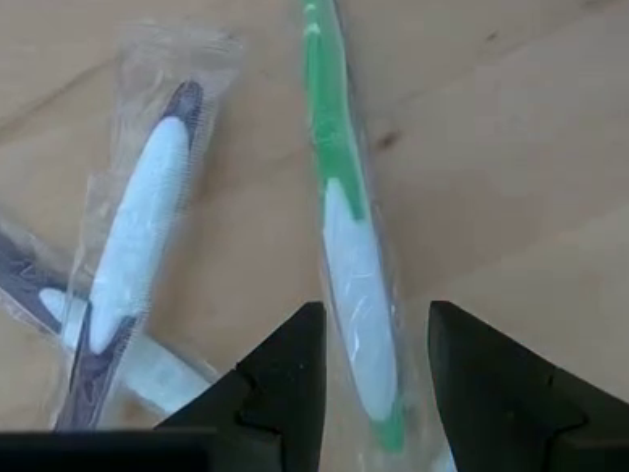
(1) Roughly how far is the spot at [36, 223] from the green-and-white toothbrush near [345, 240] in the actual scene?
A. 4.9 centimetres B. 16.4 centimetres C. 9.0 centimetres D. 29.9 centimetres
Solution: C
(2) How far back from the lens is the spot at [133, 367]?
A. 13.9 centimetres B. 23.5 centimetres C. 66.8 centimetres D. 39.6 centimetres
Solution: A
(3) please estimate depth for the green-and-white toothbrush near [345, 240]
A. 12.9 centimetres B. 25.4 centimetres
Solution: A
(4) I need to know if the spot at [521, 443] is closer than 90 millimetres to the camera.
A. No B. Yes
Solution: B
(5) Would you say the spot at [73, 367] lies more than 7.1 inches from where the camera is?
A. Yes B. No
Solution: B
